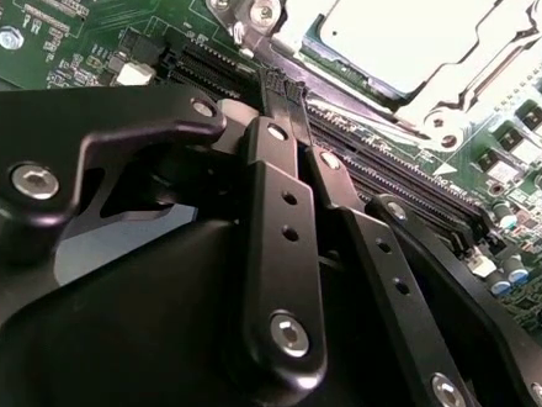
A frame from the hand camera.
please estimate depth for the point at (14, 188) The camera is 6.8 centimeters from the point at (14, 188).
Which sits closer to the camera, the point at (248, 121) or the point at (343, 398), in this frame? The point at (343, 398) sits closer.
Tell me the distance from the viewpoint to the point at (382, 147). Approximately 17.9 centimeters.
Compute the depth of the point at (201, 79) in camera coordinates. 15.6 centimeters from the camera.
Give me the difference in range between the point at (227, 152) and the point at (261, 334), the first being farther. Looks like 5.0 centimeters.
